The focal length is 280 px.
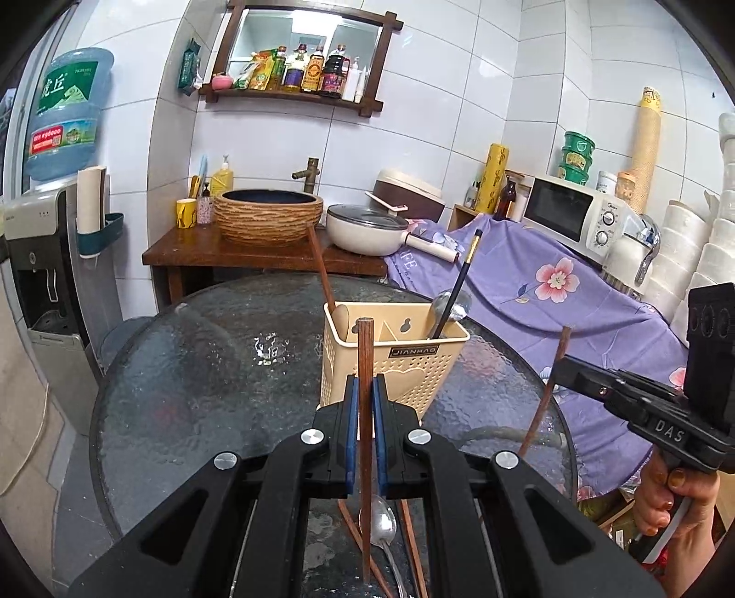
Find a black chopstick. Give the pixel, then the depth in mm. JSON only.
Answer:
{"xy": [460, 285], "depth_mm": 301}

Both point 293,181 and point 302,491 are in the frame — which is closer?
point 302,491

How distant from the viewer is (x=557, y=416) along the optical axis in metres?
0.40

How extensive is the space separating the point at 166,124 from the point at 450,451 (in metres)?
1.08

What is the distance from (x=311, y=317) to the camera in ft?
1.80

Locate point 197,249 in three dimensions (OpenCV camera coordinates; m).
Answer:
(-0.516, -0.185, 0.736)

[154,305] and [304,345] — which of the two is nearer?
[304,345]

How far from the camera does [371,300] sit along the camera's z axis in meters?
0.67

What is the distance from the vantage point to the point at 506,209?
1056mm

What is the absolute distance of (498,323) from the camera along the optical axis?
80.6 cm

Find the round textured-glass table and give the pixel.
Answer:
[193, 368]

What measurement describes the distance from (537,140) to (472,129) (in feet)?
1.12

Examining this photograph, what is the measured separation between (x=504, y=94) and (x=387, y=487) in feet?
5.66

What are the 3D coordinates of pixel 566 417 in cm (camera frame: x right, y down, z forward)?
(53.4, 28.8, 57.4)

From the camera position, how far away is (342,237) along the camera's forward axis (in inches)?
34.35

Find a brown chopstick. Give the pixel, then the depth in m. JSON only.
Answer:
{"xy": [319, 267], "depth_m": 0.264}

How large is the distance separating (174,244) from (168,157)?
0.33 metres

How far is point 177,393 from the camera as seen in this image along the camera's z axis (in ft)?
1.01

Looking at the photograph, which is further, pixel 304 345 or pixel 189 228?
pixel 189 228

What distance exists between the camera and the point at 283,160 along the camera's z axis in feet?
3.40
